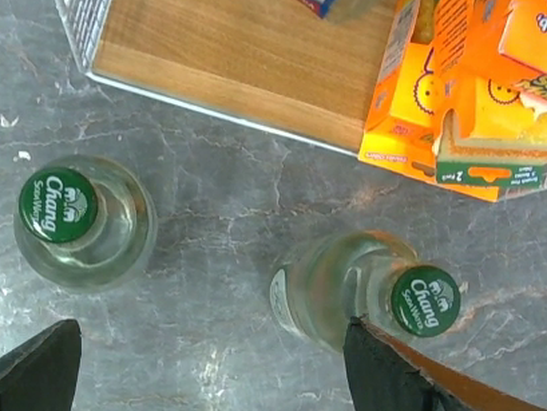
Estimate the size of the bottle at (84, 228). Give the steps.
Physical size ≈ 5.8 cm
Edge pixels: (69, 288), (102, 158)
Apparent size = √((102 − 69)² + (288 − 158)²) = 134 px
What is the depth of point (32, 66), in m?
0.343
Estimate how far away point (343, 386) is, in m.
0.361
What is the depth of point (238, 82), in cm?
34.5
